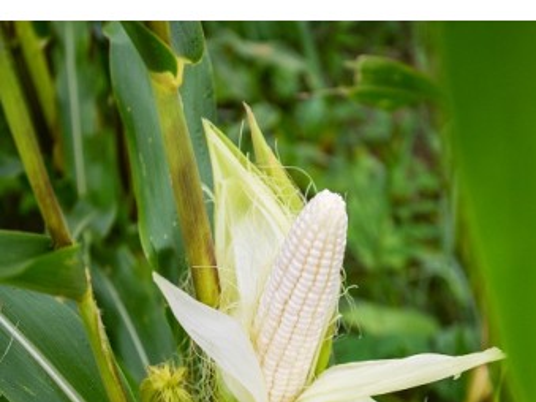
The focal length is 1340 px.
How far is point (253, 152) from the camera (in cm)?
118.2
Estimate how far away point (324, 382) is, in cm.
114.2
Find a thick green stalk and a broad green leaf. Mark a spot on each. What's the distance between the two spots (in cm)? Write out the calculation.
Thick green stalk: at (187, 179), depth ≈ 108.1 cm
Broad green leaf: at (520, 190), depth ≈ 59.9 cm
Offset across the image ≈ 21.5 cm
Depth offset = 108.1 - 59.9 = 48.2 cm
Straight-line distance = sqrt(offset across the image^2 + depth offset^2) = sqrt(21.5^2 + 48.2^2) = 52.8 cm
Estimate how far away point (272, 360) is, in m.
1.113
